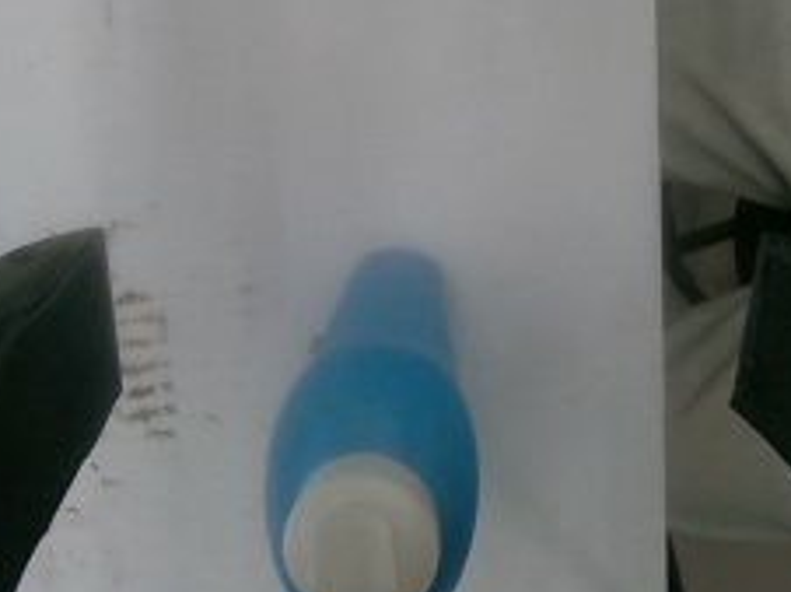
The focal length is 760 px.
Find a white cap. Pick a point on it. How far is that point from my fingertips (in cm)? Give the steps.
Where the fingertips would meet: pixel (415, 264), depth ≈ 11.4 cm
White cap: pixel (362, 520), depth ≈ 15.1 cm
Ahead = object depth - fingertip depth = 15.1 - 11.4 = 3.7 cm
Right of the fingertips ≈ -0.7 cm
Down from the fingertips ≈ 5.3 cm
Total distance = √(ahead² + right² + down²) = √(3.7² + (-0.7)² + 5.3²) = 6.5 cm
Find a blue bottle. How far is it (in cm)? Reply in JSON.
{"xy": [372, 457], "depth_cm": 16.3}
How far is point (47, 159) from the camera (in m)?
0.349
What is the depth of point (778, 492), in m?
0.453
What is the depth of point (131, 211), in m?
0.348
